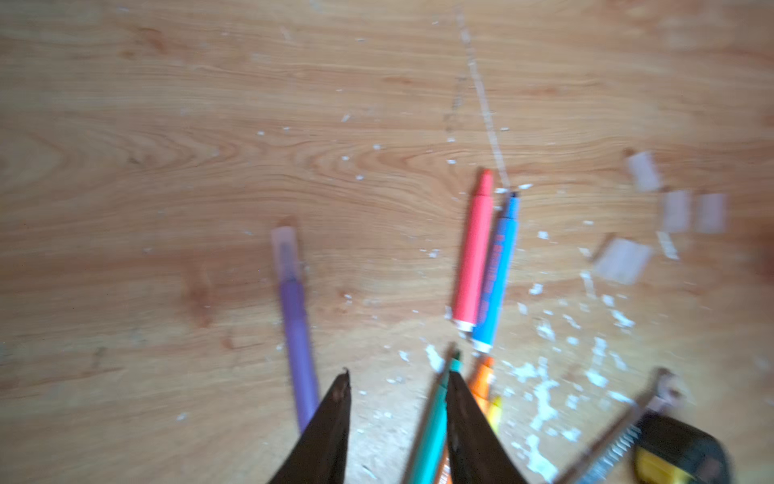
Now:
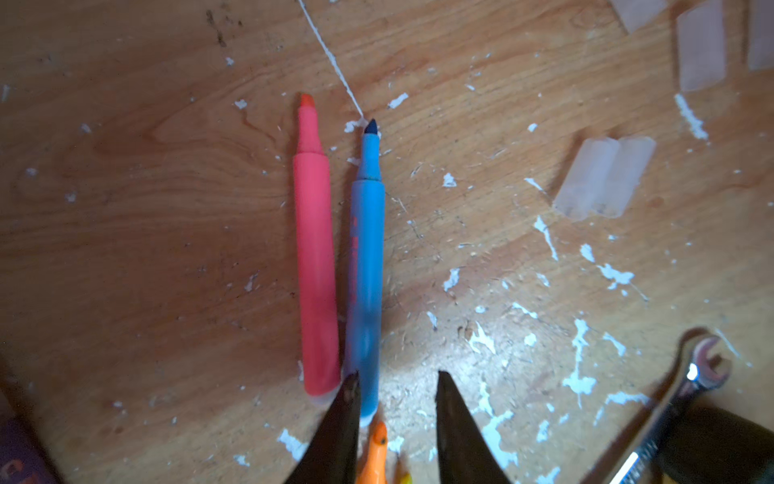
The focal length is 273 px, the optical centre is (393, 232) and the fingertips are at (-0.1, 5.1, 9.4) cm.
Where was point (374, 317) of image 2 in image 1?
[501, 293]
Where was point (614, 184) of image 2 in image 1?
[628, 265]
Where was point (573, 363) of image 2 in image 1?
[591, 363]
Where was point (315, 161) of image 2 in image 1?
[489, 201]
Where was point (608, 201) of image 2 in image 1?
[623, 274]
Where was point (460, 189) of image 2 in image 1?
[547, 241]
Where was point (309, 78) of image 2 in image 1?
[486, 160]
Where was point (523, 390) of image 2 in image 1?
[564, 371]
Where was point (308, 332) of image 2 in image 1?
[467, 290]
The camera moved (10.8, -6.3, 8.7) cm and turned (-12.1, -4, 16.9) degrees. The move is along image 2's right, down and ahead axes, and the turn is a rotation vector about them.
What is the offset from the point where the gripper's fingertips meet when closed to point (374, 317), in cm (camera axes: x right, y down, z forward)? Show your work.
Same point in image 1: (501, 293)
Lens distortion: small
Without the rotation = (501, 293) rotated by (12.1, 4, -16.9) degrees = (527, 199)
Parallax in x = 527 - 374 = 153 px
Pixels from centre = 527 - 393 = 134 px
Depth = (focal length * move right - pixels from centre * move ahead) / parallax = (273 * 10.8 - 134 * 8.7) / 153 = (2948.4 - 1165.8) / 153 = 1782.6 / 153 = 11.7 cm
Right of the camera: about -0.8 cm
Down from the camera: about 3.4 cm
Offset = (right, down, depth) - fingertips = (-0.8, 3.4, 11.7) - (-0.1, 5.1, 9.4) = (-0.7, -1.7, 2.3) cm
Between the fingers? no
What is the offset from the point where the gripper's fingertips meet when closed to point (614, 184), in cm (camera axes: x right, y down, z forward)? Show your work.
Same point in image 1: (628, 265)
Lens distortion: small, but non-square pixels can throw off triangulation
Depth: about 13.3 cm
Right of the camera = (x - centre x) * depth / focal length = (614 - 393) * 13.3 / 273 = 10.8 cm
Down from the camera = (y - centre y) * depth / focal length = (184 - 232) * 13.3 / 273 = -2.3 cm
Offset = (right, down, depth) - fingertips = (10.8, -2.3, 13.3) - (-0.1, 5.1, 9.4) = (10.9, -7.4, 3.9) cm
Between the fingers? no
